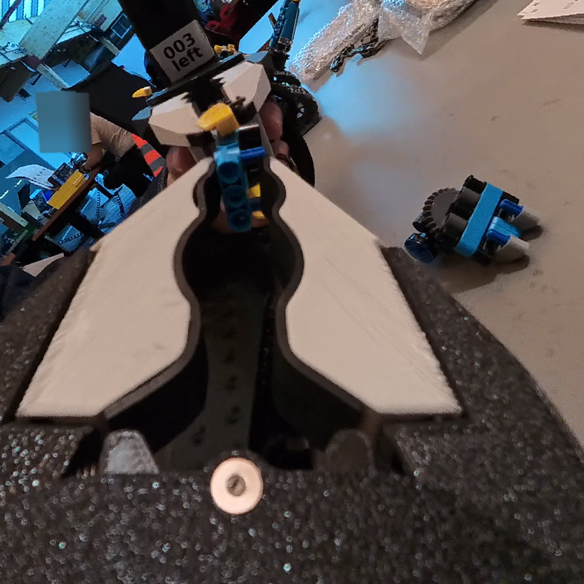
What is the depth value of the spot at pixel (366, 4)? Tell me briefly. Maybe 0.536 m.
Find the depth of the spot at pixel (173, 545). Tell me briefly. 0.052 m or so.
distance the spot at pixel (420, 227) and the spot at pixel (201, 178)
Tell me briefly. Approximately 0.140 m.
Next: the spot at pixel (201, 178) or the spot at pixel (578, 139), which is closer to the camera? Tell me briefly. That would be the spot at pixel (201, 178).
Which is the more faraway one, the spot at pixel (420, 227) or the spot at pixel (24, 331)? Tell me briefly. Probably the spot at pixel (420, 227).
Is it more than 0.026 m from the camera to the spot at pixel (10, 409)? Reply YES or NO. YES
